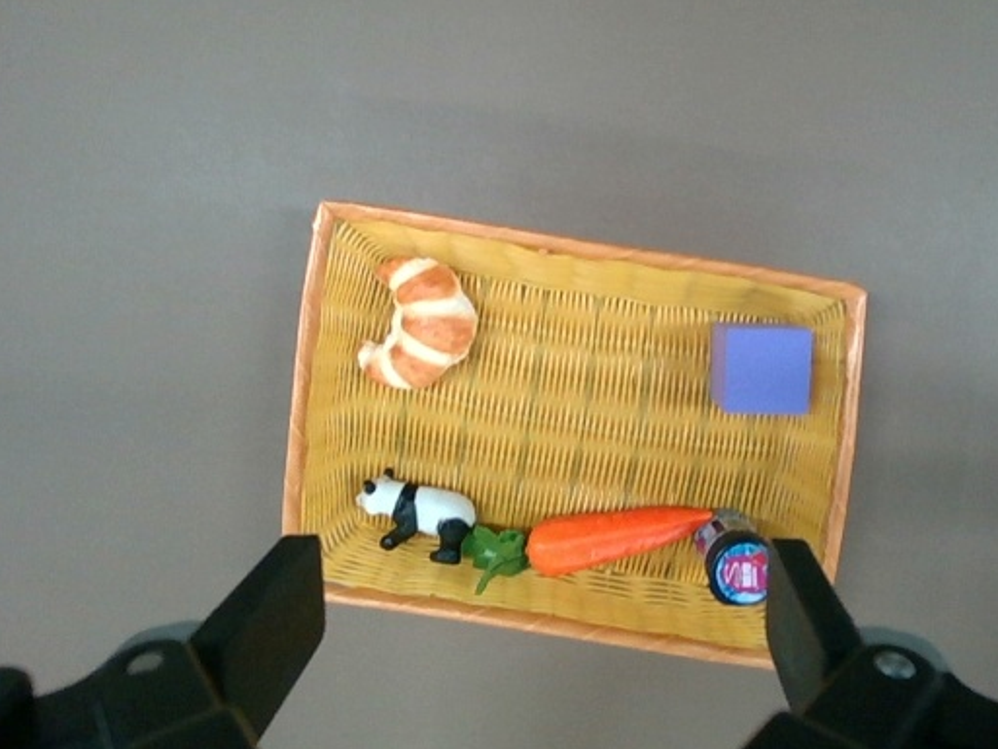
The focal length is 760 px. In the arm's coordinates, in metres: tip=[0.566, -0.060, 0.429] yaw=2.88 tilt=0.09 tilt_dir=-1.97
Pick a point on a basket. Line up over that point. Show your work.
Basket: pixel (578, 407)
Going straight down, the gripper lands at: (573, 379)
Gap right in the picture ≈ 0.004 m
Gap up in the picture ≈ -0.022 m
Picture right, in the arm's axes = (cos(yaw), sin(yaw)) = (cos(2.88), sin(2.88)) = (-0.966, 0.259)
Picture up, in the arm's axes = (-sin(yaw), cos(yaw)) = (-0.259, -0.966)
Move = gap right × picture right + gap up × picture up = 0.004 × (-0.966, 0.259) + (-0.022) × (-0.259, -0.966) = (0.002, 0.022) m
Target = tip + move = (0.566, -0.060) + (0.002, 0.022) = (0.568, -0.038) m
Length of the move = √(0.002² + 0.022²) = 0.022 m
Lined up before the move (within 0.02 m)? 0.022 ≥ 0.02, so no
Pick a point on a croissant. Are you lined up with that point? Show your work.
Croissant: pixel (432, 333)
Going straight down, the gripper lands at: (573, 379)
Gap right in the picture ≈ -0.099 m
Gap up in the picture ≈ 0.040 m
Picture right, in the arm's axes = (cos(yaw), sin(yaw)) = (cos(2.88), sin(2.88)) = (-0.966, 0.259)
Picture up, in the arm's axes = (-sin(yaw), cos(yaw)) = (-0.259, -0.966)
Move = gap right × picture right + gap up × picture up = -0.099 × (-0.966, 0.259) + 0.040 × (-0.259, -0.966) = (0.085, -0.064) m
Target = tip + move = (0.566, -0.060) + (0.085, -0.064) = (0.651, -0.124) m
Length of the move = √(0.085² + (-0.064)²) = 0.106 m
Lined up (within 0.02 m)? 0.106 ≥ 0.02, so no
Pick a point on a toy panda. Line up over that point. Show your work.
Toy panda: pixel (432, 512)
Going straight down, the gripper lands at: (573, 379)
Gap right in the picture ≈ -0.106 m
Gap up in the picture ≈ -0.096 m
Picture right, in the arm's axes = (cos(yaw), sin(yaw)) = (cos(2.88), sin(2.88)) = (-0.966, 0.259)
Picture up, in the arm's axes = (-sin(yaw), cos(yaw)) = (-0.259, -0.966)
Move = gap right × picture right + gap up × picture up = -0.106 × (-0.966, 0.259) + (-0.096) × (-0.259, -0.966) = (0.127, 0.065) m
Target = tip + move = (0.566, -0.060) + (0.127, 0.065) = (0.693, 0.005) m
Length of the move = √(0.127² + 0.065²) = 0.143 m
Lined up before the move (within 0.02 m)? 0.143 ≥ 0.02, so no
